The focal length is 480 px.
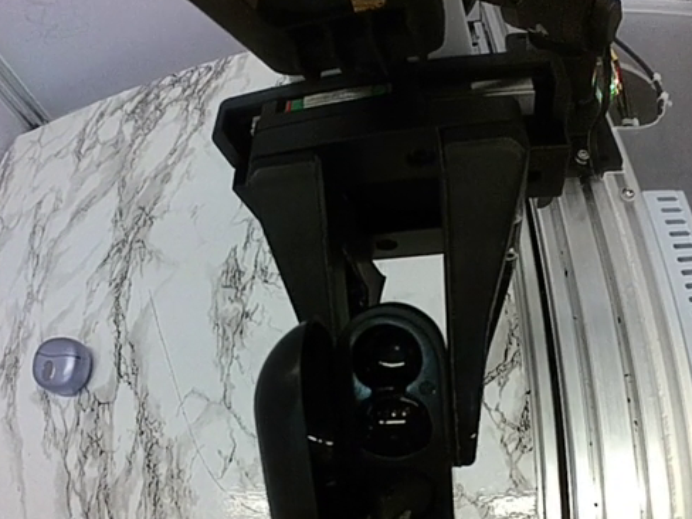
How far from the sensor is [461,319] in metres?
0.100

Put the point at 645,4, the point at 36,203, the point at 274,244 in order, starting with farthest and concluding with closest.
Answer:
the point at 36,203 → the point at 645,4 → the point at 274,244

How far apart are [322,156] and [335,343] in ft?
0.153

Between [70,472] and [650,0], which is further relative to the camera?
[650,0]

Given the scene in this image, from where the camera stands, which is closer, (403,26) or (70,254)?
(403,26)

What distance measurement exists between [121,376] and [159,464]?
0.085m

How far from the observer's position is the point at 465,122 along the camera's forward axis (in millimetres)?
106

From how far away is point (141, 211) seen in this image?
1.470 feet

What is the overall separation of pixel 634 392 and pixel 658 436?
3.2cm

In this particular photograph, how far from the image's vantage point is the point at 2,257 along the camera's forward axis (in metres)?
0.493

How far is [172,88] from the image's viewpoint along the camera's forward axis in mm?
556

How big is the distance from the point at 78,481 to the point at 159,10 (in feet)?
1.837

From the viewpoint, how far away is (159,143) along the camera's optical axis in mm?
498

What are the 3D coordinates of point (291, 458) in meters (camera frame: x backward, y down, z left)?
(-0.081, 0.036, 0.010)

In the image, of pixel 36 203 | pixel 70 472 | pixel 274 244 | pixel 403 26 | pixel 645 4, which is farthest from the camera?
pixel 36 203

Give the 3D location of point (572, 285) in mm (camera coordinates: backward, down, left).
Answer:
(-299, 16, -153)

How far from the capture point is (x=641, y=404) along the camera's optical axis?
24.6 cm

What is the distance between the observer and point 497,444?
25.7cm

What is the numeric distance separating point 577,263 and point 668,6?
1.333 ft

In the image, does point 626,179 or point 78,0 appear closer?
point 626,179

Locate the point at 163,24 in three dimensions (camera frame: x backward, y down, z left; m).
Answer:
(-0.574, -0.322, 0.252)

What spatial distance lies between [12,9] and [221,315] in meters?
0.597

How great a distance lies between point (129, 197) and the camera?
0.465 metres
